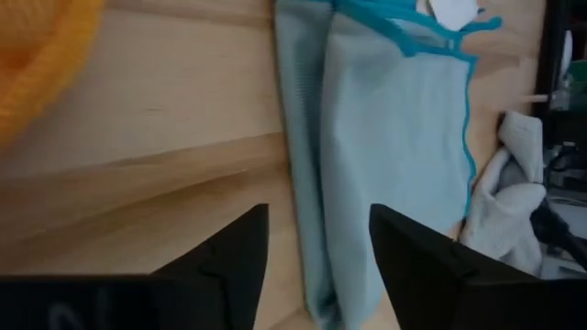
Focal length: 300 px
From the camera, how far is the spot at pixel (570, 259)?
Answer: About 49.1 cm.
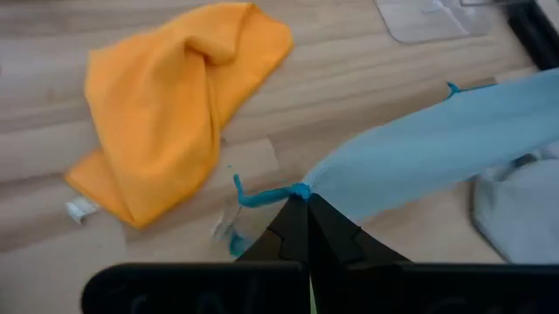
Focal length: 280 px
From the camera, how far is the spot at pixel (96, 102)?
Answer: About 28.2 cm.
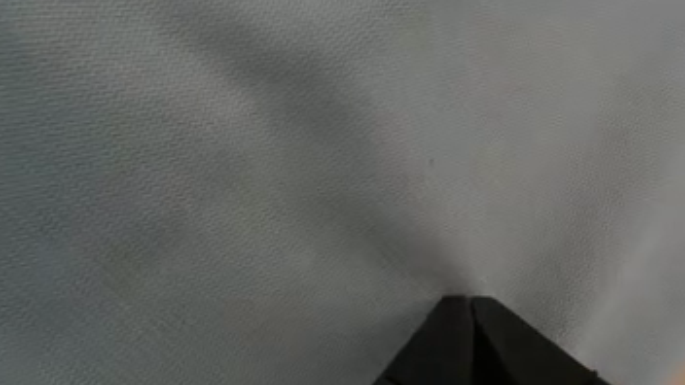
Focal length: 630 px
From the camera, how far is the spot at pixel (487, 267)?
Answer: About 10.8 cm.
